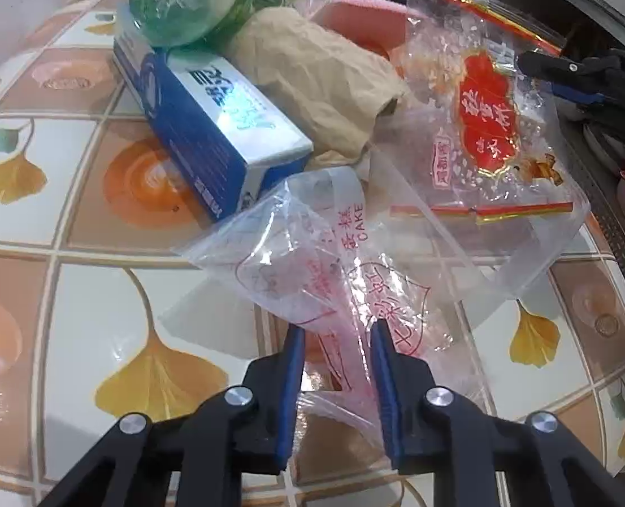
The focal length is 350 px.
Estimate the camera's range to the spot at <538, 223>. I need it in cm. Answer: Approx. 18.9 cm
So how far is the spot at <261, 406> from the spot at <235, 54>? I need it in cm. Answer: Approx. 16.5 cm
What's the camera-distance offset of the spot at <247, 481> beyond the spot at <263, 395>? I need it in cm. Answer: Approx. 2.2 cm
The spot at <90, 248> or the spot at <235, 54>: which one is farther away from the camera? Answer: The spot at <235, 54>
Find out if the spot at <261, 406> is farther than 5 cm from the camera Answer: Yep
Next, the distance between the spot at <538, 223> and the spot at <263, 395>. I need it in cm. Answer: Approx. 19.8 cm
